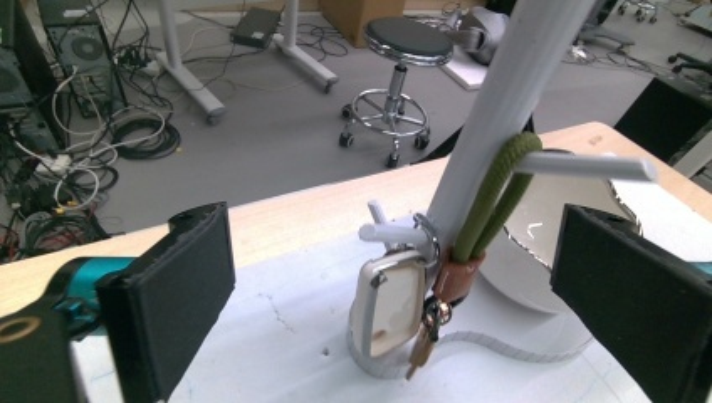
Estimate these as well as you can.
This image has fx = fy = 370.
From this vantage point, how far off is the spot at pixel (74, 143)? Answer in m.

1.24 meters

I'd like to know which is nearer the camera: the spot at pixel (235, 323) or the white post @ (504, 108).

the white post @ (504, 108)

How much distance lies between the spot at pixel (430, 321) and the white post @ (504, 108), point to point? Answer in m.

0.14 meters

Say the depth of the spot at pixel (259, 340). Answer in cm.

26 centimeters

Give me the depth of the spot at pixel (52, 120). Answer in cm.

118 centimeters

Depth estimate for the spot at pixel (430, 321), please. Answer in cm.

21 centimeters

